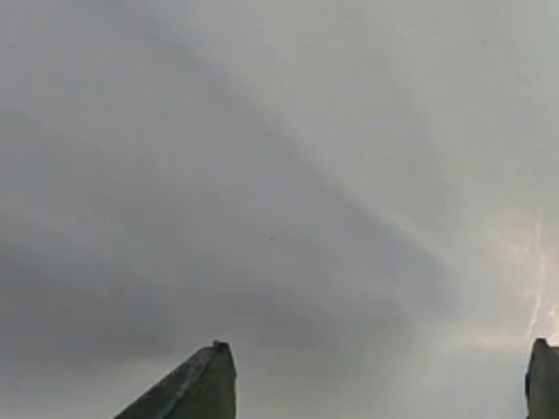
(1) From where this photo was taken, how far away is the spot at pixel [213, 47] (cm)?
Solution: 13.5 cm.
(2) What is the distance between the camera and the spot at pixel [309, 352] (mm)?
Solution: 171 mm.
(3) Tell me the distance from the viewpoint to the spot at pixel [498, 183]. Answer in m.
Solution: 0.157 m.
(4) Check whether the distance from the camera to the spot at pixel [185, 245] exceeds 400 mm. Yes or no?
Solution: No.
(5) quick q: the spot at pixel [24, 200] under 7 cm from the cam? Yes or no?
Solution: No.
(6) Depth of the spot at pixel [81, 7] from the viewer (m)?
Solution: 0.129 m.
